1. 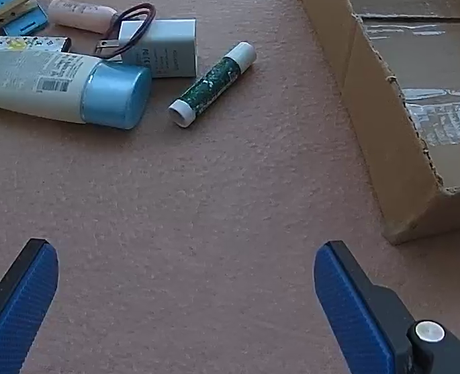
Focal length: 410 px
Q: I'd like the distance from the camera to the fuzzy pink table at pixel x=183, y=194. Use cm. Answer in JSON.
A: {"answer_cm": 22.2}
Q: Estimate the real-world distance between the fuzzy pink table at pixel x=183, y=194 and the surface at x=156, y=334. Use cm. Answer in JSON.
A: {"answer_cm": 7.6}
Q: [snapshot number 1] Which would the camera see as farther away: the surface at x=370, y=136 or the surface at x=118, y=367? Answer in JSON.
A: {"answer": "surface at x=370, y=136"}
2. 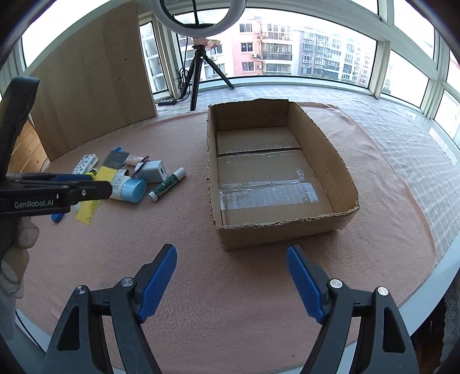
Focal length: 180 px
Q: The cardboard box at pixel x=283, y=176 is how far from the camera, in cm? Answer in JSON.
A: {"answer_cm": 26.5}
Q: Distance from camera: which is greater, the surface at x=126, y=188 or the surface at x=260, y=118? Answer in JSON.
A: {"answer": "surface at x=260, y=118"}
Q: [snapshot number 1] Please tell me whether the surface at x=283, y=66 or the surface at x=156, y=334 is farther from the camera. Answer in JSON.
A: {"answer": "surface at x=283, y=66"}
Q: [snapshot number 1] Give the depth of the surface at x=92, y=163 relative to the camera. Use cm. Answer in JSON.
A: {"answer_cm": 22.8}
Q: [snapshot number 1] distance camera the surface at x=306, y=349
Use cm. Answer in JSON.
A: {"answer_cm": 18.8}
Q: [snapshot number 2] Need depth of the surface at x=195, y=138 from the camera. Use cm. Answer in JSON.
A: {"answer_cm": 34.8}
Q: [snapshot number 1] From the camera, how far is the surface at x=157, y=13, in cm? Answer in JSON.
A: {"answer_cm": 28.7}
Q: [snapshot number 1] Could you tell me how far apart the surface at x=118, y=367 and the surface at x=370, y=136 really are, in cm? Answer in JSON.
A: {"answer_cm": 17.4}
